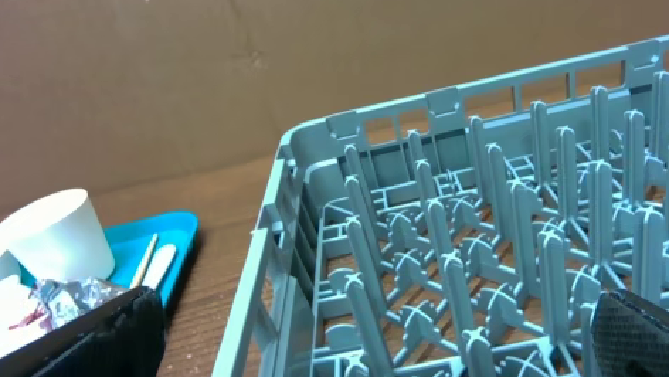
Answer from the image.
Query: What is the Euclidean distance from the gripper fingertips to the cup at pixel x=50, y=233? Roughly is fine.
Result: My estimate: 41 cm.
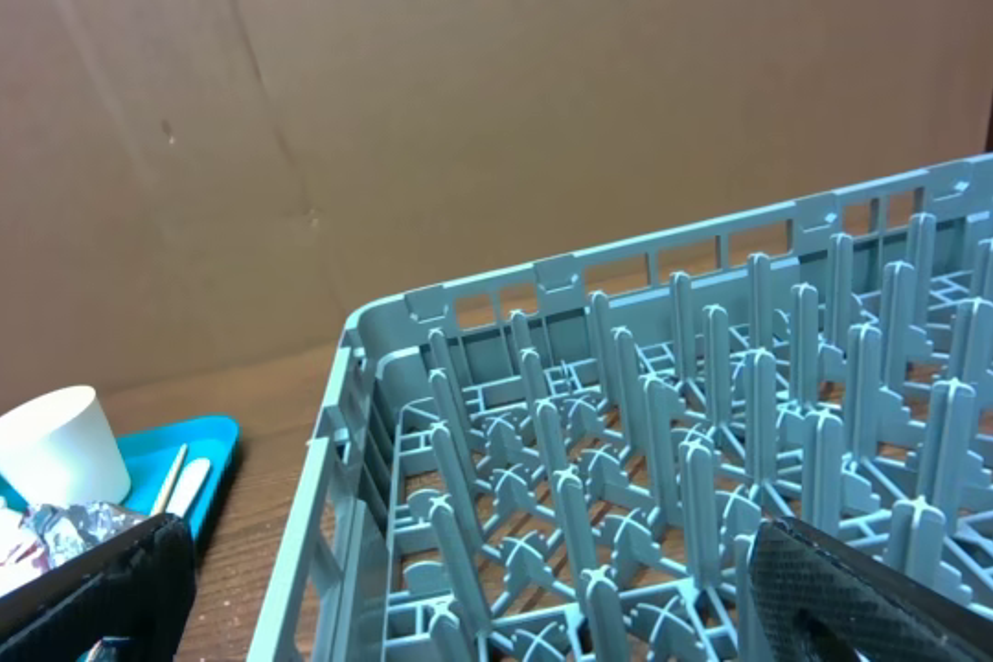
Query: What is the Euclidean distance from the gripper fingertips to the cup at pixel x=46, y=444? Roughly is fine.
Result: My estimate: 40 cm.
